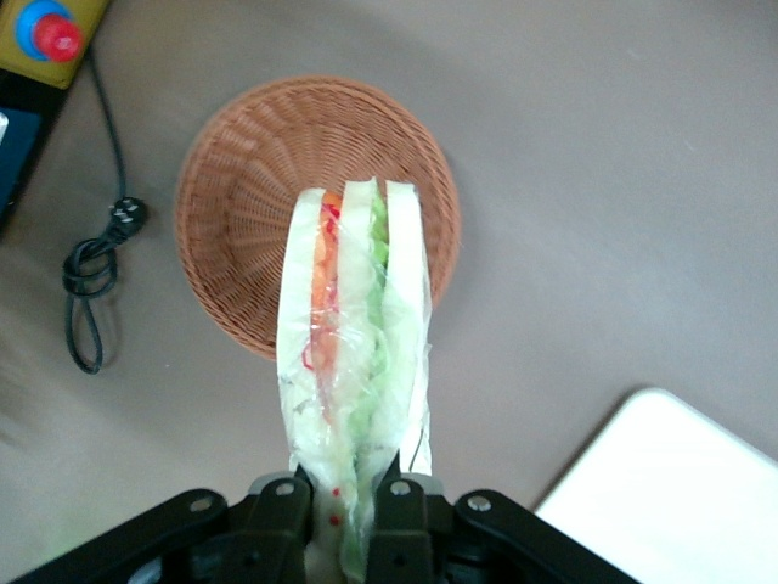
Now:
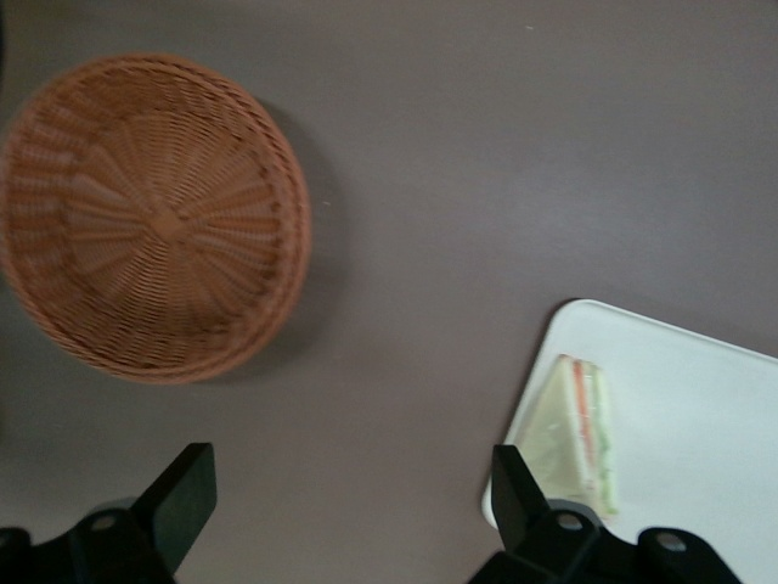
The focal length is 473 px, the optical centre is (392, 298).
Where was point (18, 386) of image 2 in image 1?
[144, 323]
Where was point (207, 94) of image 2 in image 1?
[396, 129]
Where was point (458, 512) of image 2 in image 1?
hidden
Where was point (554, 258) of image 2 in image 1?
[646, 348]
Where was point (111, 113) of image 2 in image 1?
[302, 118]
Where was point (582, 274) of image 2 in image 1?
[666, 369]
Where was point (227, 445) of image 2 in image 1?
hidden
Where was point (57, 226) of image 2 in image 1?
[224, 200]
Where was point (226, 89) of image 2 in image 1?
[417, 132]
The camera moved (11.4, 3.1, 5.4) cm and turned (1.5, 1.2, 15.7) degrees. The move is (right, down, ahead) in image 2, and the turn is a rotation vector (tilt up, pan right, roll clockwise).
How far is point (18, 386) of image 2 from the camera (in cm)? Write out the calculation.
Match in image 1: (144, 323)
Lens distortion: small
Corrected for the turn = (144, 323) rotated by (-1.5, -1.2, -15.7) degrees = (148, 404)
Disparity in x = 148 − 18 = 130 px
Pixels from centre = 148 − 392 = -244 px
Depth = (focal length × move right − pixels from centre × move ahead) ÷ disparity = (473 × 11.4 − (-244) × 5.4) ÷ 130 = (5392.2 − (-1317.6)) ÷ 130 = 6709.8 ÷ 130 = 51.6 cm
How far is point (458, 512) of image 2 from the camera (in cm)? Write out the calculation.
Match in image 1: hidden, so can't triangulate
Estimated depth ≈ 51.4 cm
